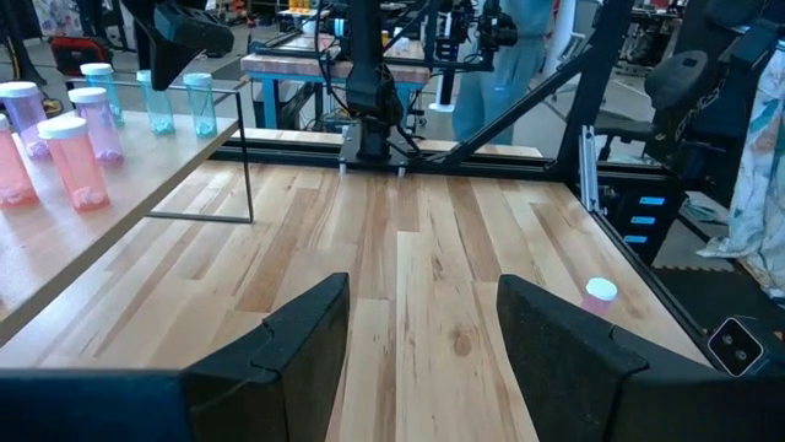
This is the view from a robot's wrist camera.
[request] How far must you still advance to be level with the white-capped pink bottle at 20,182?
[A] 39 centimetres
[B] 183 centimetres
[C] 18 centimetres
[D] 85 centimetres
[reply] C
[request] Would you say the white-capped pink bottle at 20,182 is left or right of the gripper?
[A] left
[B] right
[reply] A
